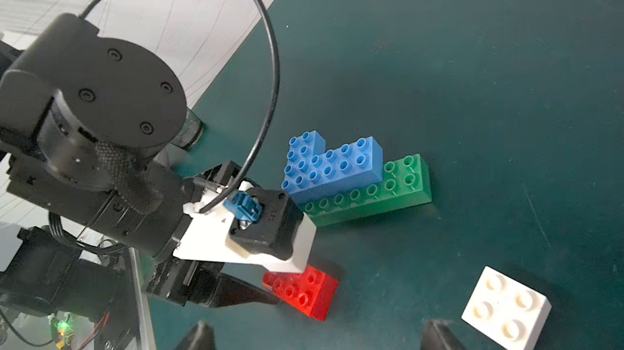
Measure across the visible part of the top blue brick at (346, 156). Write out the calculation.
Actual size ≈ 9.2 cm
Endpoints: (284, 173), (380, 147)
Size in the image = √((380 − 284)² + (173 − 147)²) = 99 px
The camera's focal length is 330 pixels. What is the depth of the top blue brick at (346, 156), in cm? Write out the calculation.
Distance from the camera = focal length × actual size / size in the image = 330 × 9.2 / 99 = 30.7 cm
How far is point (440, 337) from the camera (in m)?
0.089
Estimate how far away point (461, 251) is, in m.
0.228
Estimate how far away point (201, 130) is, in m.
0.593
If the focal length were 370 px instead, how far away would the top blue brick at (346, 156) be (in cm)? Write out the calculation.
Distance from the camera = focal length × actual size / size in the image = 370 × 9.2 / 99 = 34.4 cm
